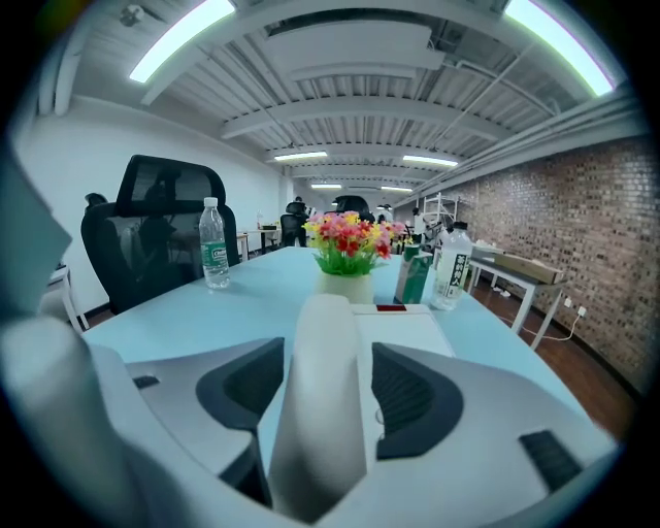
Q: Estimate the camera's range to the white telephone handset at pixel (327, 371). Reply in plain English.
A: Somewhere near 0.09 m.
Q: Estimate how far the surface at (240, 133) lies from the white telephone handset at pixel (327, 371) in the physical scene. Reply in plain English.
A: They're about 3.71 m apart.
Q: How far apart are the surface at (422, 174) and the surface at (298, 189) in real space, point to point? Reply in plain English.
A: I'd say 3.98 m.
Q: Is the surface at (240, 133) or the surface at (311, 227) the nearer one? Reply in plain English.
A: The surface at (311, 227) is in front.
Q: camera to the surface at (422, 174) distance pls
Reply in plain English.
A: Depth: 3.98 m.
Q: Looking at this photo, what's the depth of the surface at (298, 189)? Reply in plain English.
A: It's 4.86 m away.
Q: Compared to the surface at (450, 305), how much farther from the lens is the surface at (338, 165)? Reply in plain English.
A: 4.11 m farther.
